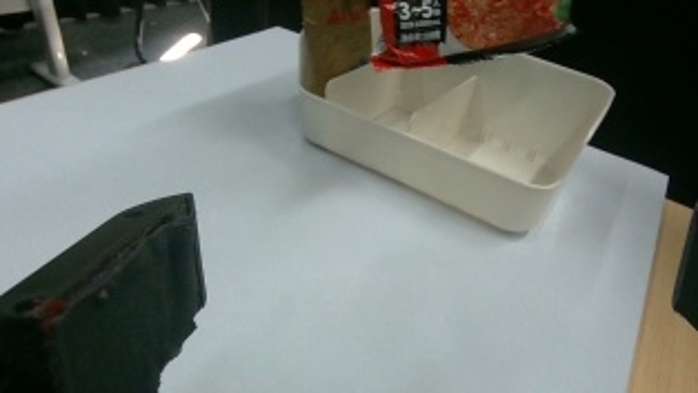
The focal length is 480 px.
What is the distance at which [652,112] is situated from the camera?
0.587m

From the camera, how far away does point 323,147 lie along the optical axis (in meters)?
0.420

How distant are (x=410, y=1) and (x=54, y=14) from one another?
1.694m

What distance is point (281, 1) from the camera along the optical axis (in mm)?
1369

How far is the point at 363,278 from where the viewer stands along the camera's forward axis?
302 mm

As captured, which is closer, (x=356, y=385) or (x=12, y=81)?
(x=356, y=385)

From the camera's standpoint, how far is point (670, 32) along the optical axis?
544 mm

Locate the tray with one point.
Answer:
[456,140]

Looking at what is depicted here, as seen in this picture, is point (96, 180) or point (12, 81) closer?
point (96, 180)

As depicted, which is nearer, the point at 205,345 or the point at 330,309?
the point at 205,345

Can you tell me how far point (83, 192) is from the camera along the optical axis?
33.9 cm

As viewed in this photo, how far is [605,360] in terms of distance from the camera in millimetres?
270

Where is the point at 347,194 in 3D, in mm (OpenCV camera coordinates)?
(0, -2, 371)

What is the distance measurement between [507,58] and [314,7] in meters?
0.174

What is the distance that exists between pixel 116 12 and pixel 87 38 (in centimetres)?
29.5

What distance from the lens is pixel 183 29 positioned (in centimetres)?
226.2

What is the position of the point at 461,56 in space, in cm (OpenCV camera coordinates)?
(7.6, -9.5, 32.0)

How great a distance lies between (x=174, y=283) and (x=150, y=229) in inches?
0.43
